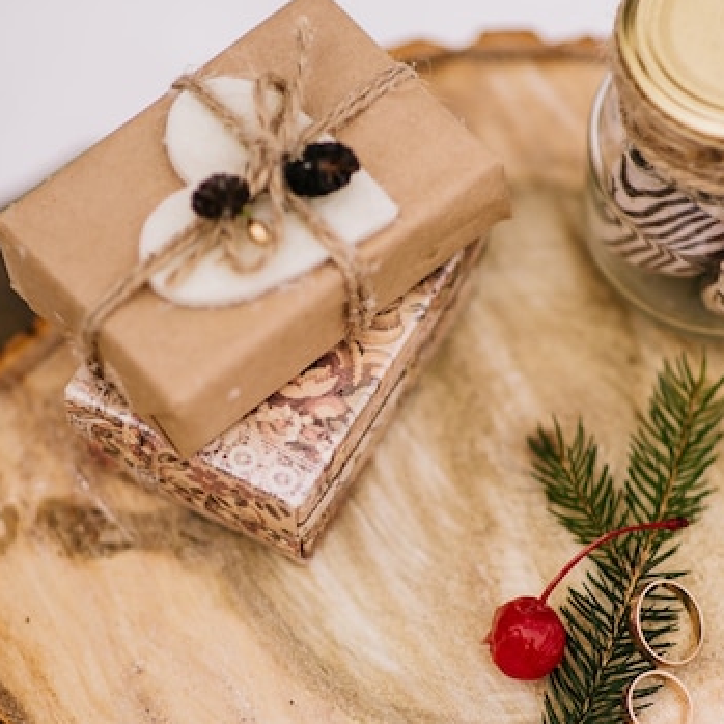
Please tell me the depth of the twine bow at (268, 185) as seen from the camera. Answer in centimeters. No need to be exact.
45 centimeters
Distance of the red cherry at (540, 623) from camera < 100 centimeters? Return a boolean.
True
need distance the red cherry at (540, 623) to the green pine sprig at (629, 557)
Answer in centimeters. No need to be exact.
3 centimeters
